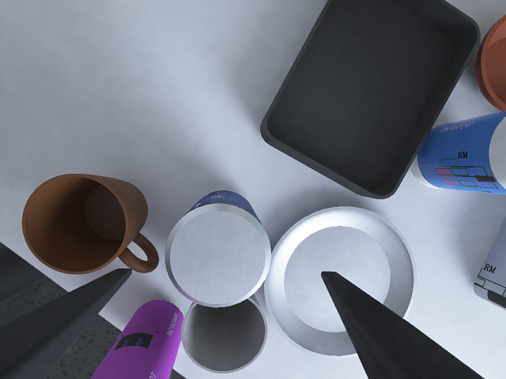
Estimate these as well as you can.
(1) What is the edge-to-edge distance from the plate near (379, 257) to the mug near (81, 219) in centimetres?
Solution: 10cm.
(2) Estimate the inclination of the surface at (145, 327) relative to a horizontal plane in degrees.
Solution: 90°.
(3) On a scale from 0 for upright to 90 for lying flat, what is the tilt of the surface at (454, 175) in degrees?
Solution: 0°.
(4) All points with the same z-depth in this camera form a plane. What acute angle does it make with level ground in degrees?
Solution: 6°.
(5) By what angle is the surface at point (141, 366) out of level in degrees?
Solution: 90°.
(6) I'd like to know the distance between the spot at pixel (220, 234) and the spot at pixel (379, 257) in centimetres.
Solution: 21cm.
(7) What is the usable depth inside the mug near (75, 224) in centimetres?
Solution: 7cm.
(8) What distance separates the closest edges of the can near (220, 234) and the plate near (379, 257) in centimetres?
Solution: 2cm.
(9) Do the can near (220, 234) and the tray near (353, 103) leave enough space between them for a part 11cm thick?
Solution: No.
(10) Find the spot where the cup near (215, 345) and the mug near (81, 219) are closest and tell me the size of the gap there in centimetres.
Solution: 4cm.
